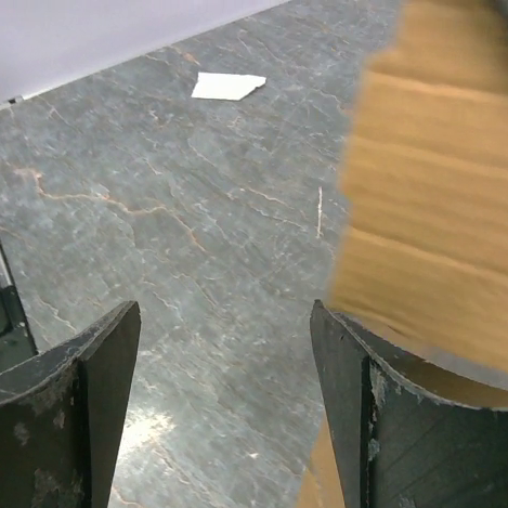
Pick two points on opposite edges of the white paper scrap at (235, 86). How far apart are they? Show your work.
Actual span ~ 8.2 cm
Opposite edges: (196, 85), (257, 88)
Apparent span = sqrt((257 - 196)**2 + (88 - 85)**2) = 61 px
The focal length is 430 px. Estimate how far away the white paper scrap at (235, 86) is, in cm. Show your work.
Depth = focal length * actual span / apparent span = 430 * 8.2 / 61 = 57.8 cm
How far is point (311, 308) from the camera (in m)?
0.397
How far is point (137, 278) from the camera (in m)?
0.422
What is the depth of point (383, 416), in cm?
8.3
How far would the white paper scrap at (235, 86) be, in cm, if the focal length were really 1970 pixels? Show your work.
Depth = focal length * actual span / apparent span = 1970 * 8.2 / 61 = 264.8 cm
